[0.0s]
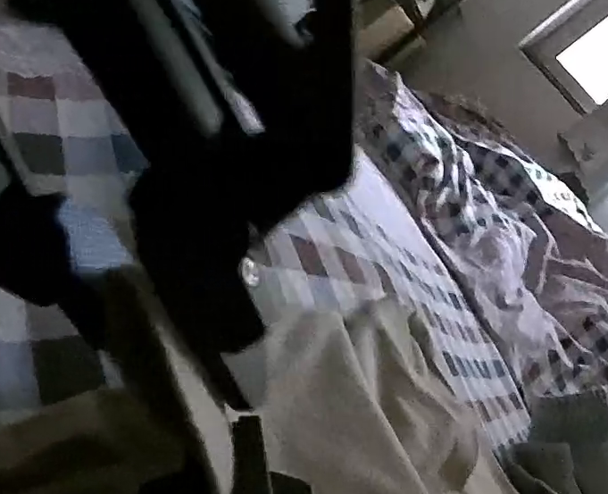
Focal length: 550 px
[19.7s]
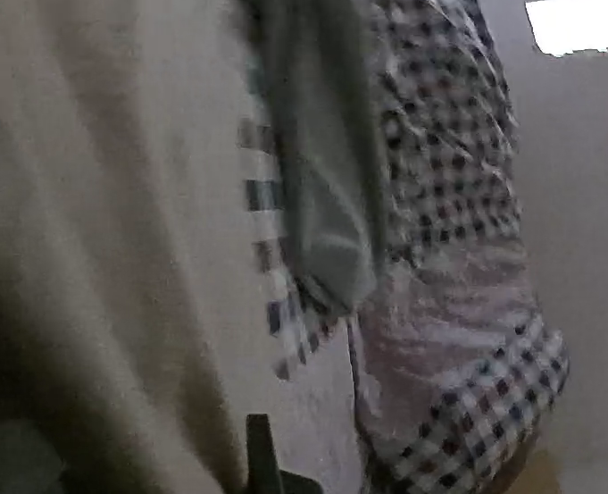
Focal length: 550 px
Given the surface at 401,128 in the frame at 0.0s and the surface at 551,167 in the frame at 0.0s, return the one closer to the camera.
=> The surface at 401,128 in the frame at 0.0s.
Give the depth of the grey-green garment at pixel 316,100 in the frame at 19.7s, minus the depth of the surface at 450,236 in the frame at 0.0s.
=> -0.28 m.
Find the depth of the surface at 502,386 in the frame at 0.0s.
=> Roughly 0.66 m.
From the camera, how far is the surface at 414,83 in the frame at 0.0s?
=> Roughly 1.66 m.
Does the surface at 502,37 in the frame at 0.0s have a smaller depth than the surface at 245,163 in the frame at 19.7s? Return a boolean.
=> False
